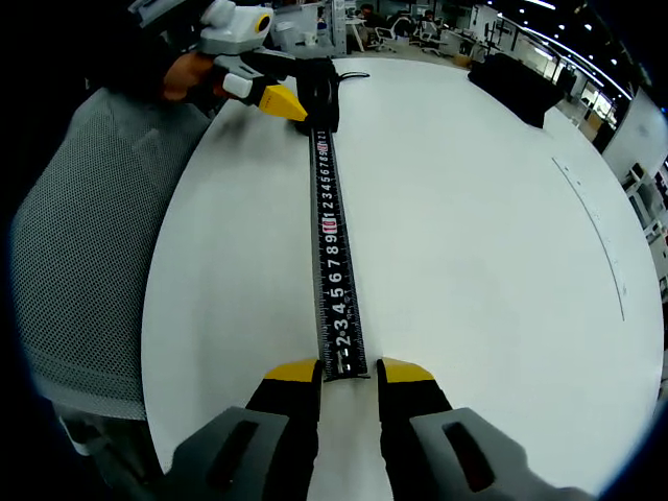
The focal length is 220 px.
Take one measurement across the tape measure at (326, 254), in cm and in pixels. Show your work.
True span ≈ 2.3 cm
Edge pixels: (314, 256), (349, 251)
Span in the image = √((349 − 314)² + (256 − 251)²) = 35 px
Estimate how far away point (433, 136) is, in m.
0.225
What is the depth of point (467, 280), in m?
0.147
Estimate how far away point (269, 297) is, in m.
0.146
